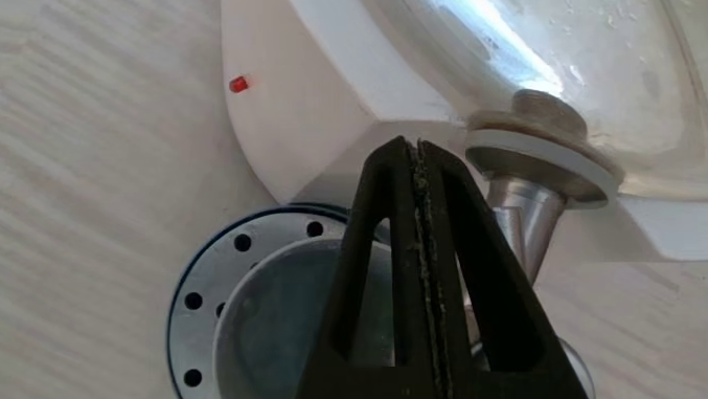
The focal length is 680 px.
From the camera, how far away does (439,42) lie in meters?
0.132

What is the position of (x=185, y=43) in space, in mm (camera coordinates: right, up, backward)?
(-91, 84, -363)

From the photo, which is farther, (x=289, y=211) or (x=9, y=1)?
(x=9, y=1)

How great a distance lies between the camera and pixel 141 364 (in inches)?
13.58

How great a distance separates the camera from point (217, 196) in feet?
1.180

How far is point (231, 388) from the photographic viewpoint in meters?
0.203

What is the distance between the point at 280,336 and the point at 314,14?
106 mm

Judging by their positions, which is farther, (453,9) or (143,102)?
(143,102)

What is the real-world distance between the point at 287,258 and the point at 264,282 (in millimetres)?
10

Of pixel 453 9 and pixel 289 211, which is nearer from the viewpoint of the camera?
pixel 453 9

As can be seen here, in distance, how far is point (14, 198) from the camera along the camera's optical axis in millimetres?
340

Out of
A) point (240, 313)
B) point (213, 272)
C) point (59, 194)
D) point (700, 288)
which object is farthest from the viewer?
point (700, 288)

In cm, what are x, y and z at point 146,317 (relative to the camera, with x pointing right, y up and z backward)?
(-10.7, -6.1, -34.7)

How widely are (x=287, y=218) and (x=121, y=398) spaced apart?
129 millimetres

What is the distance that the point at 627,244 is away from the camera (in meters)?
0.149

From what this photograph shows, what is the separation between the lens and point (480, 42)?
5.17 inches

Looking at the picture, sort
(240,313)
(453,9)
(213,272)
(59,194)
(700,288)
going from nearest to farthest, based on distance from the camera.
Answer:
(453,9), (240,313), (213,272), (59,194), (700,288)

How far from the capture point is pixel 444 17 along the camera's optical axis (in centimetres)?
13.1

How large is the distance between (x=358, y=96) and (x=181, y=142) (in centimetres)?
24.4

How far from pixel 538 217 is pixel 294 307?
92 millimetres

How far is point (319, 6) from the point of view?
0.132 m

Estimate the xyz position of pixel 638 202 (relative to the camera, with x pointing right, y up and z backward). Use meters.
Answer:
(0.061, -0.001, -0.144)

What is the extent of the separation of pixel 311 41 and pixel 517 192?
0.167 ft
